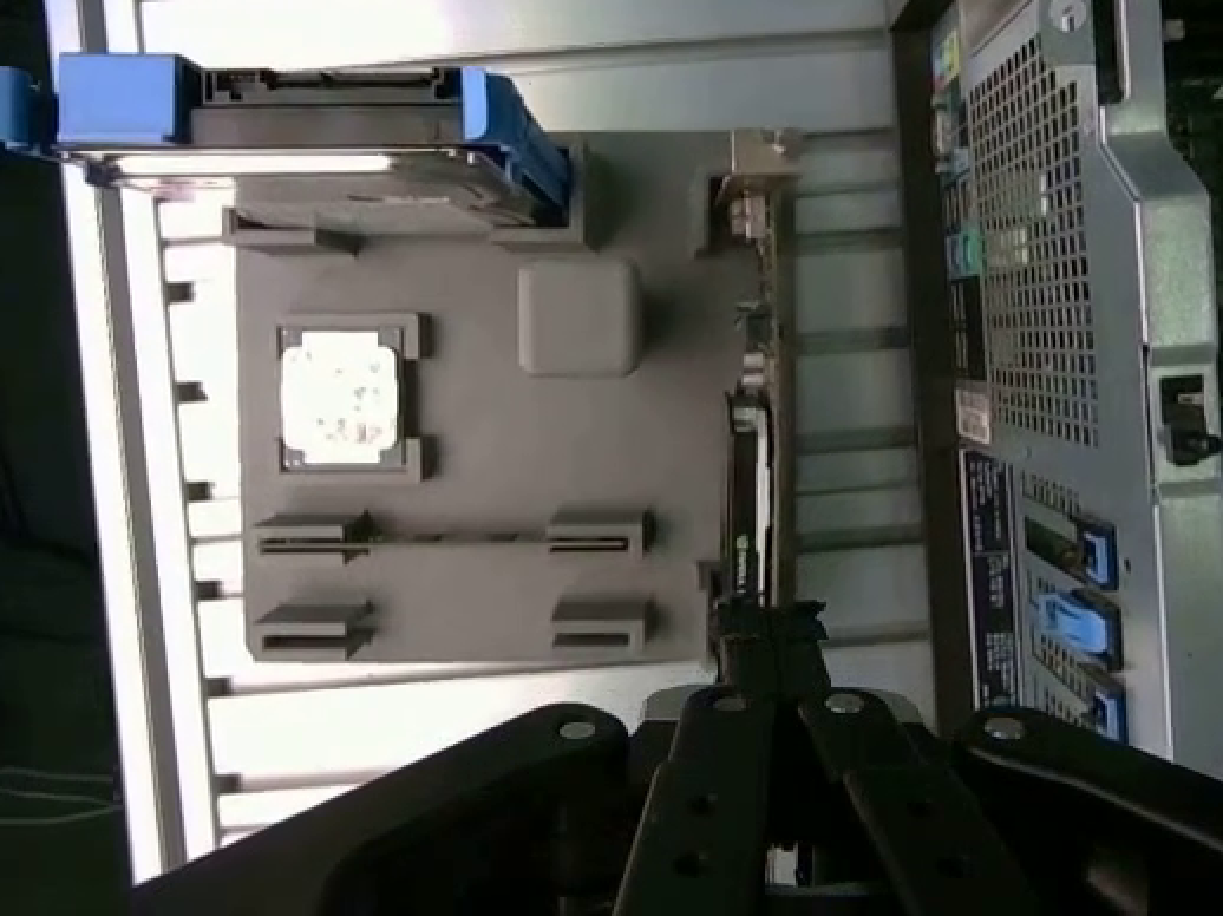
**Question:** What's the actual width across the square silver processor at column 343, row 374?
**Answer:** 0.045 m, roughly.

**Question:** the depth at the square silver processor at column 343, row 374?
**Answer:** About 0.348 m.

